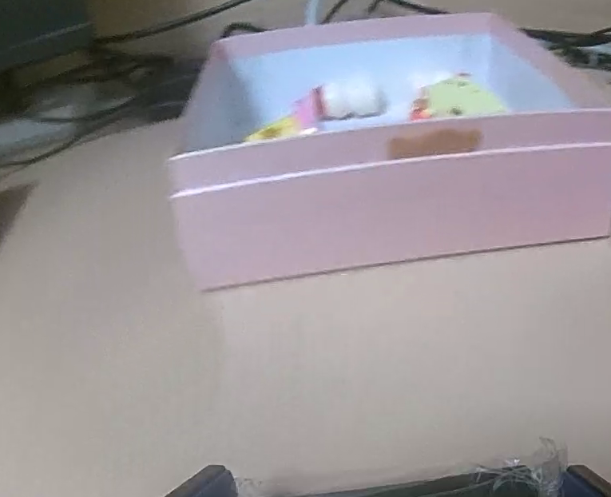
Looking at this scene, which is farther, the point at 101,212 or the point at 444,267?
the point at 101,212

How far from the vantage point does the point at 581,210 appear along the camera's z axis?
0.822 ft

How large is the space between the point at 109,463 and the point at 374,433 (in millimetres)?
97

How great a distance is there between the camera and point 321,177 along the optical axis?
242 mm

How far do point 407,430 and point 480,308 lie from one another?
0.226 ft

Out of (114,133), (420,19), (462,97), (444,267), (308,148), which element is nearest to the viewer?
(308,148)

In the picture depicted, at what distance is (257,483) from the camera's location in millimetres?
182

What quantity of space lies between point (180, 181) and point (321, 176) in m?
0.058

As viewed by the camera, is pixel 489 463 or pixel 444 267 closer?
pixel 489 463

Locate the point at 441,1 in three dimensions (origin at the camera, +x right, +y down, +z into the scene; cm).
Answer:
(11.1, -21.9, 48.1)

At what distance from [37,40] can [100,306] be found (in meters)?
0.220

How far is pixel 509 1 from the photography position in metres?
0.477

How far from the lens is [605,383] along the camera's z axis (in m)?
0.193

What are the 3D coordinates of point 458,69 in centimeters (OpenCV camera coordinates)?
(10.4, -12.9, 40.0)

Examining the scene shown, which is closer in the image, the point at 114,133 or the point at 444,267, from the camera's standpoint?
the point at 444,267

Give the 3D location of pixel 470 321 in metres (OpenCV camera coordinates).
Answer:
(0.066, 0.029, 0.231)

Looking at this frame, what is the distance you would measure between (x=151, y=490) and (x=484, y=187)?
0.582 ft

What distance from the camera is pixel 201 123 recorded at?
297 millimetres

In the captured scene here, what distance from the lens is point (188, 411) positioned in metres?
0.214

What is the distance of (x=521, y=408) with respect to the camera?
0.192 meters

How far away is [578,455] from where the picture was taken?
6.75 inches

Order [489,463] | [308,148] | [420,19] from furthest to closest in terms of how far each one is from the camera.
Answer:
1. [420,19]
2. [308,148]
3. [489,463]

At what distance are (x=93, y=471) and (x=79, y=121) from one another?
14.00 inches
